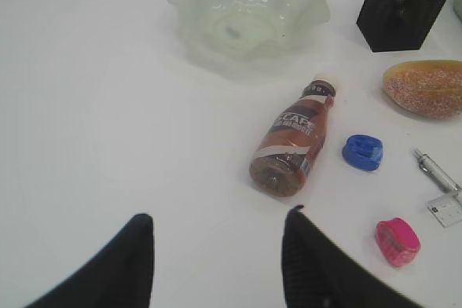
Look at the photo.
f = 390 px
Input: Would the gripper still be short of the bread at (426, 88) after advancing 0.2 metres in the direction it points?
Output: Yes
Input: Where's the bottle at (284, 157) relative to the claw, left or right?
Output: right
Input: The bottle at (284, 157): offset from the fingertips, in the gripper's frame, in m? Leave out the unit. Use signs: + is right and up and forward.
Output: (+0.066, -0.075, +0.234)
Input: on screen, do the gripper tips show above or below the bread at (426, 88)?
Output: Below
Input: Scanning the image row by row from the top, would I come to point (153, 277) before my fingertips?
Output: No
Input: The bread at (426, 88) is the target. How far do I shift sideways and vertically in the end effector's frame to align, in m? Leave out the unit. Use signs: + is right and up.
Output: (+0.241, -0.033)
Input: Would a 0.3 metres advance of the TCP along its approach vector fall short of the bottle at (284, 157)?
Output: No
